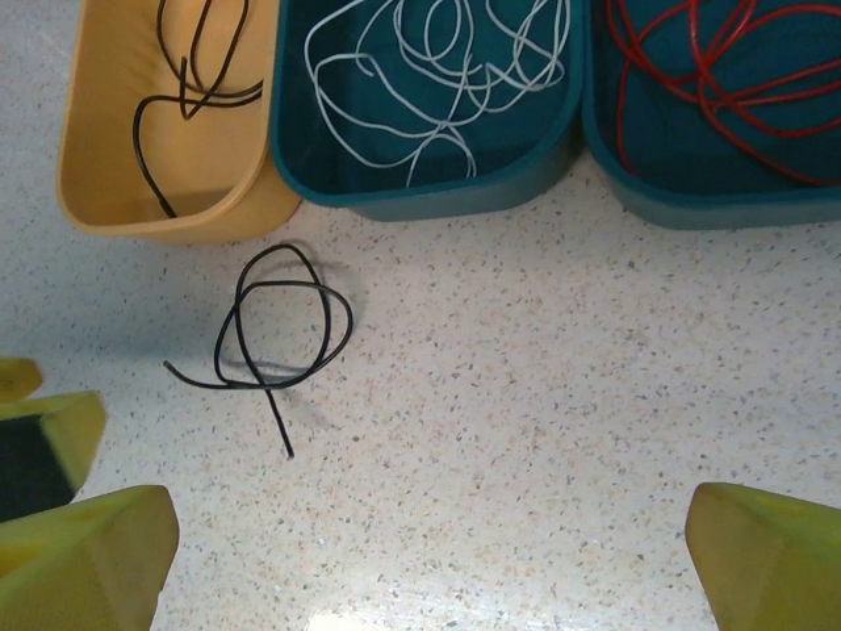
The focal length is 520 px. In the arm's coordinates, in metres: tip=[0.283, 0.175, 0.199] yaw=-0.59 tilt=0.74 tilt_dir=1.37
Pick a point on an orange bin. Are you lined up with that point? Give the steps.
Orange bin: at (208, 161)
Spot straight below the gripper: (547, 459)
Offset right in the picture: about -0.229 m
Offset up in the picture: about 0.209 m
Picture right, in the arm's axes = (cos(yaw), sin(yaw)) = (cos(-0.59), sin(-0.59)) = (0.831, -0.556)
Picture up, in the arm's axes = (-sin(yaw), cos(yaw)) = (0.556, 0.831)
Move = offset right * picture right + offset up * picture up = -0.229 * (0.831, -0.556) + 0.209 * (0.556, 0.831) = (-0.074, 0.301) m
New position = tip + move = (0.283, 0.175) + (-0.074, 0.301) = (0.209, 0.476) m
Distance to move = sqrt((-0.074)^2 + 0.301^2) = 0.310 m
Lined up (within 0.02 m)? 0.310 >= 0.02, so no
